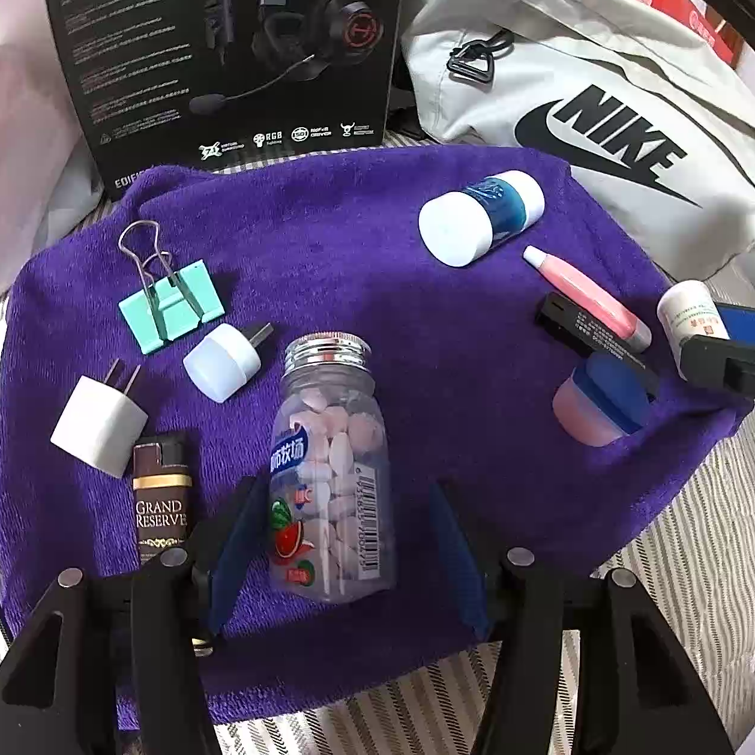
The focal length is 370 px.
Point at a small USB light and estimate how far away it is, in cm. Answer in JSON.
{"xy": [227, 359], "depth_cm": 12.3}
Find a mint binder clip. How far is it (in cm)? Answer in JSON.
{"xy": [173, 311], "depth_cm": 14.1}
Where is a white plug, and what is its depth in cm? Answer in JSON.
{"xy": [101, 422], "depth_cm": 10.6}
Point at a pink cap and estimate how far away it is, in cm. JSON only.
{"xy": [587, 419], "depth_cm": 12.2}
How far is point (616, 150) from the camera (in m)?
0.154
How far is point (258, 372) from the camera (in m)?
0.143
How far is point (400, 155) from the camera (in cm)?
16.9
